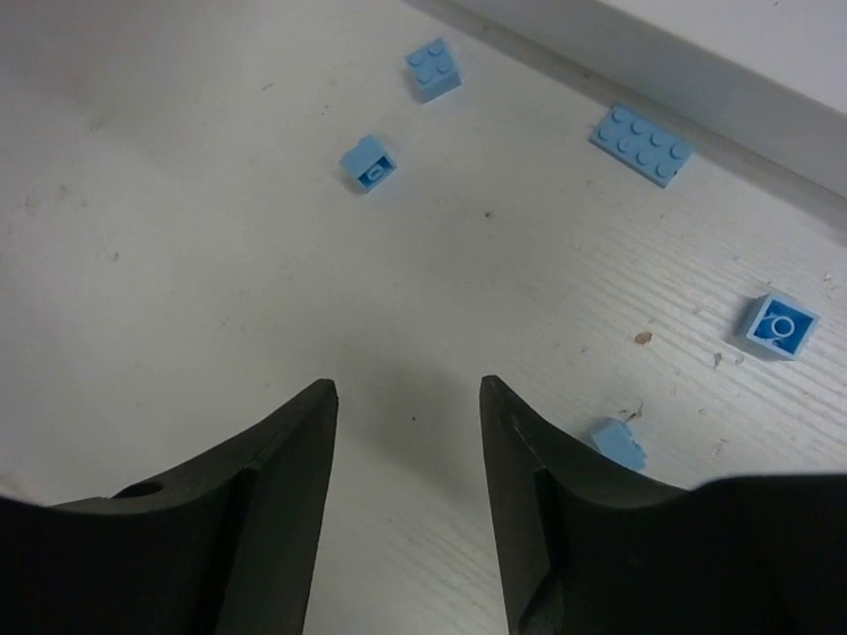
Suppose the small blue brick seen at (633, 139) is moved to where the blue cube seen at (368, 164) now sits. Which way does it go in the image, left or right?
Left.
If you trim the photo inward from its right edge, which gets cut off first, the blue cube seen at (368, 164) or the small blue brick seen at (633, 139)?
The small blue brick.
